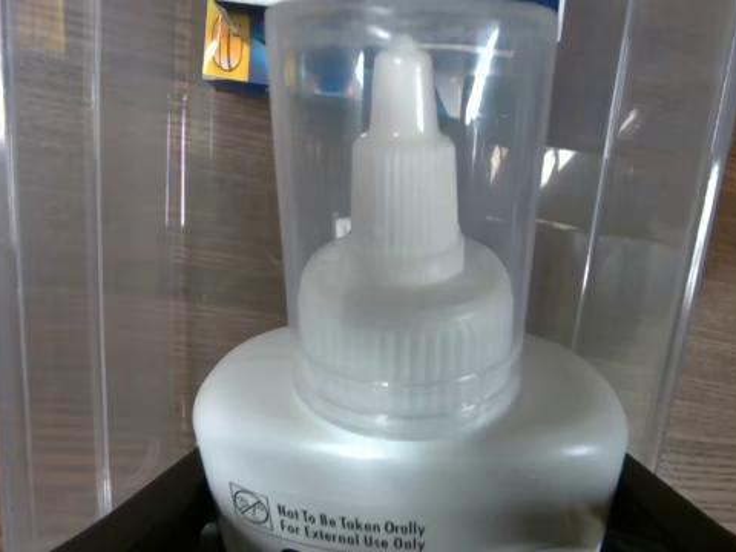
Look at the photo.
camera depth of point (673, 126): 20.0cm
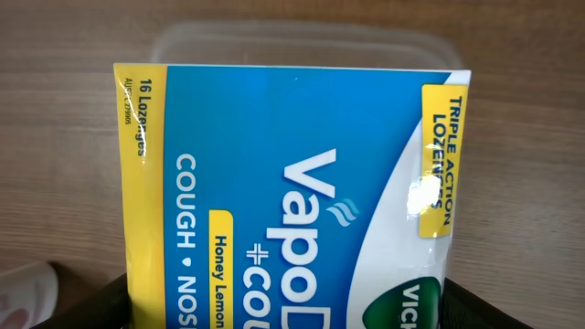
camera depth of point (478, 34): 21.3cm
